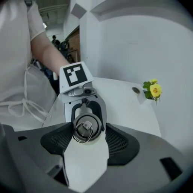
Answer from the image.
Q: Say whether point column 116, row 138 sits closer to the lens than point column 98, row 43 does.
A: yes
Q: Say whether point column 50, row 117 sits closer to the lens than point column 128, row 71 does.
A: yes
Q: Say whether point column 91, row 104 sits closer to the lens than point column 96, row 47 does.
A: yes
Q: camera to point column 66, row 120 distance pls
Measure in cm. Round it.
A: 13 cm
